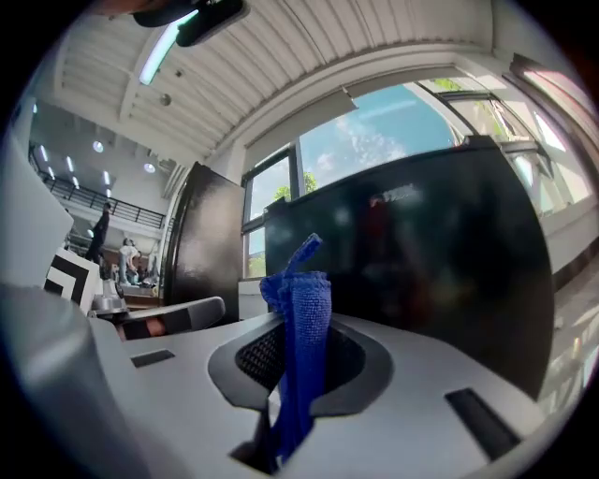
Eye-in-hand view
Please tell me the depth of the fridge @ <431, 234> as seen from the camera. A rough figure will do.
11 cm
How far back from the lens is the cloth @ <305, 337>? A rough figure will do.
7 cm
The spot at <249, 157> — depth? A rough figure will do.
193 cm
